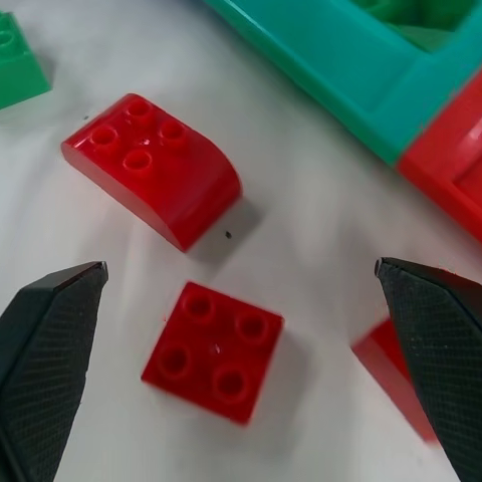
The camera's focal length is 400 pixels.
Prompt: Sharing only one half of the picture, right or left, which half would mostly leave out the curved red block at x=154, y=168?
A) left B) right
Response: B

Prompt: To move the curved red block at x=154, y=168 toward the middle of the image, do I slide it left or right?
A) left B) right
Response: B

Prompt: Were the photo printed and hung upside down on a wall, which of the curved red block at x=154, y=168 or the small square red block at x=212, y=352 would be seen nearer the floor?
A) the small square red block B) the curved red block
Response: B

